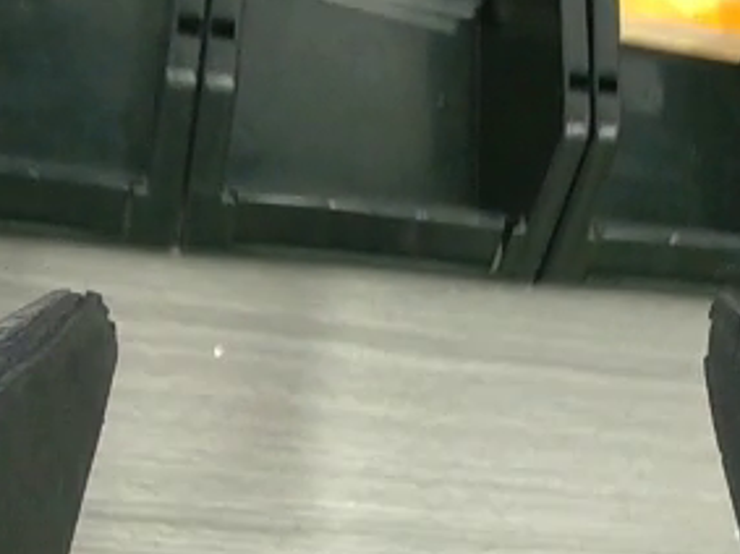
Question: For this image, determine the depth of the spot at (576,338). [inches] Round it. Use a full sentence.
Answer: The z-distance from the camera to the spot at (576,338) is 15in.

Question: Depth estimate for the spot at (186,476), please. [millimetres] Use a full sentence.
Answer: The spot at (186,476) appears at a camera distance of 341mm.

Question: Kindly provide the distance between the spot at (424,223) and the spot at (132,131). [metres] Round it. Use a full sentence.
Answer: A straight line from the spot at (424,223) to the spot at (132,131) would be 0.11m long.

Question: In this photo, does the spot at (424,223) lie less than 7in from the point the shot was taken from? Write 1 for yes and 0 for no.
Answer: 0

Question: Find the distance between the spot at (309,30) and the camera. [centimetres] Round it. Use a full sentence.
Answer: The spot at (309,30) is at a depth of 38cm.

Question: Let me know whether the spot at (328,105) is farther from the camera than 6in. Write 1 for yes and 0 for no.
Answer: 1

